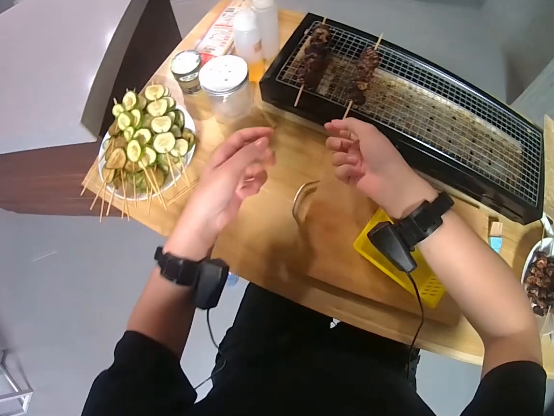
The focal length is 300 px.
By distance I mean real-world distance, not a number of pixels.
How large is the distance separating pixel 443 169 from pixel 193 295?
47.5 centimetres

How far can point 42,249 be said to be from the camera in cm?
105.1

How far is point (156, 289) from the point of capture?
1.176ft

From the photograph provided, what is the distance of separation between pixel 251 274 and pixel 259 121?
279 millimetres

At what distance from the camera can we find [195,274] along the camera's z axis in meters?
0.368

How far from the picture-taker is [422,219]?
0.316m

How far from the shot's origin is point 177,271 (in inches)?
14.38

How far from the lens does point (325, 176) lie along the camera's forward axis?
1.619ft

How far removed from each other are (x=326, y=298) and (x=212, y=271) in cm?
19.1

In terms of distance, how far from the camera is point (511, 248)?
0.461 meters

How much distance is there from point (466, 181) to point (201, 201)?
18.98 inches

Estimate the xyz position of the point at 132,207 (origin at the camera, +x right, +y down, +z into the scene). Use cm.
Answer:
(-24.6, 0.3, 46.4)

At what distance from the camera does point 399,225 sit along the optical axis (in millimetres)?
342

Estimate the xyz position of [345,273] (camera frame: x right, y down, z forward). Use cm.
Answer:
(10.5, 10.3, 44.8)

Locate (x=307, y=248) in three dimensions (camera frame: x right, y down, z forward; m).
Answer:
(0.048, 0.064, 0.466)

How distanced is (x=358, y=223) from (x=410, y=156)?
0.523 feet

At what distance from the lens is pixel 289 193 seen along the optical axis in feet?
1.652

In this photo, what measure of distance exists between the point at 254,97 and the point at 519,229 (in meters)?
0.619
